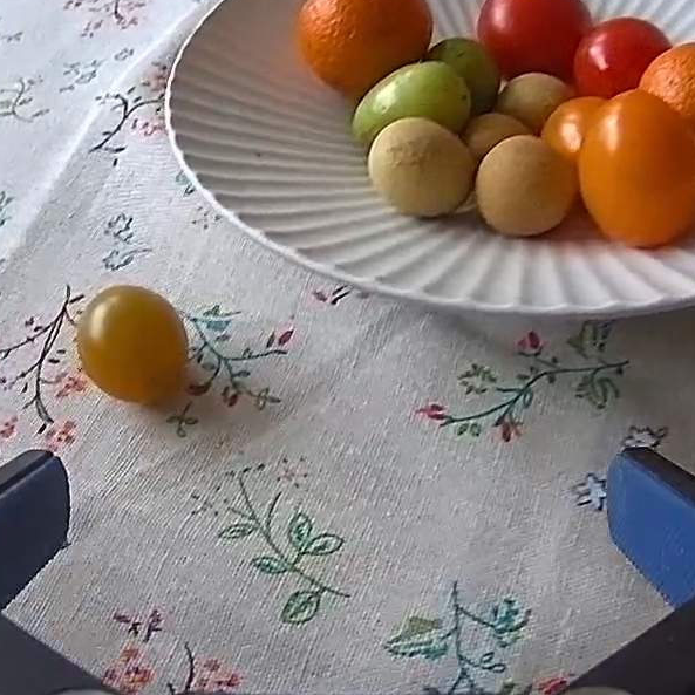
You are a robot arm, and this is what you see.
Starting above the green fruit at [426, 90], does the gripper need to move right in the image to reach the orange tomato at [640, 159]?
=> Yes.
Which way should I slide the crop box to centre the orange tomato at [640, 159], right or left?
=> Right.
